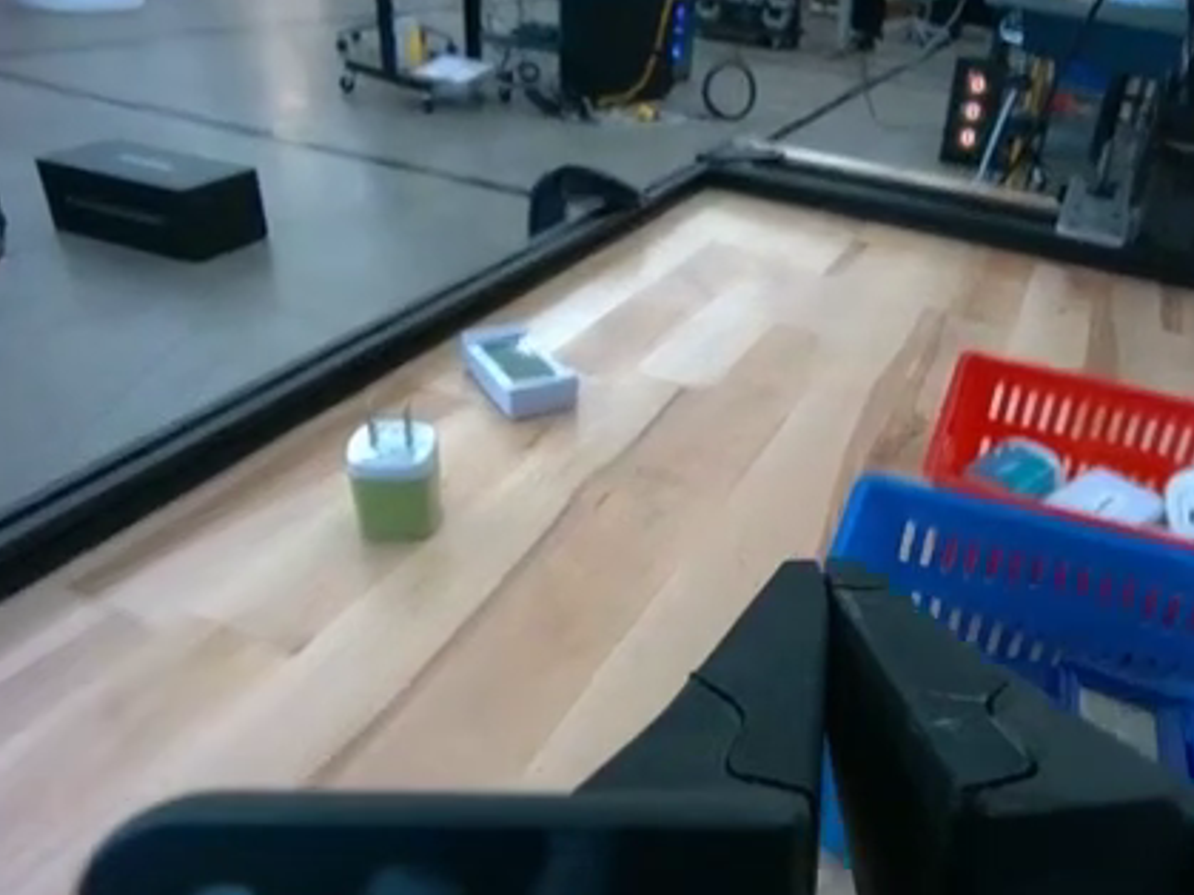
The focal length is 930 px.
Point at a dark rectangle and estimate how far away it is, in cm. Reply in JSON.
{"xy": [163, 200], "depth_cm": 249.2}
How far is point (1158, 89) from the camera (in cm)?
63.5
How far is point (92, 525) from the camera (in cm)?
32.2
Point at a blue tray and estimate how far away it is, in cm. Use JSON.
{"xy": [1118, 614], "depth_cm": 29.2}
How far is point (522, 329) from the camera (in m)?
0.50
